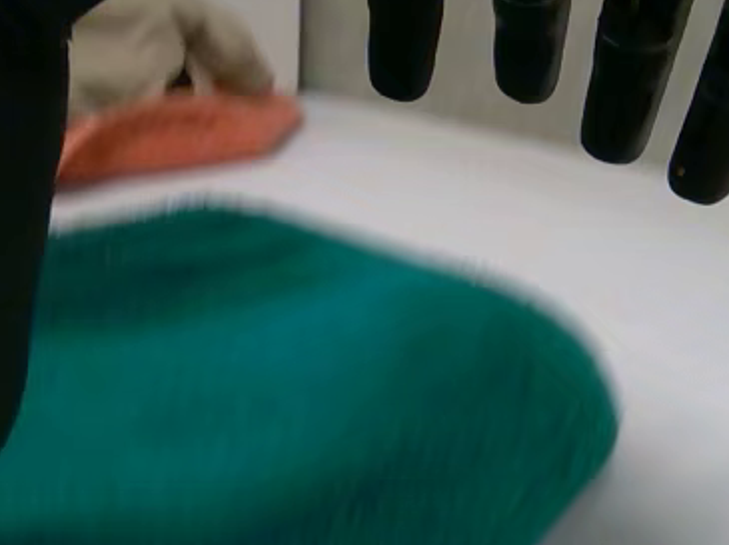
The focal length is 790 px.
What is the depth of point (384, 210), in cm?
46.2
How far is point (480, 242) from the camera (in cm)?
42.0
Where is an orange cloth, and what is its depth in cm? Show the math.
Location: (168, 134)
Opposite edges: (171, 94), (183, 169)
Size in pixels = sqrt((183 - 171)**2 + (169 - 94)**2) = 76 px
Real size ~ 4.8 cm
Depth = focal length * real size / size in pixels = 790 * 4.8 / 76 = 49.9 cm
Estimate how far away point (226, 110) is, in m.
0.538
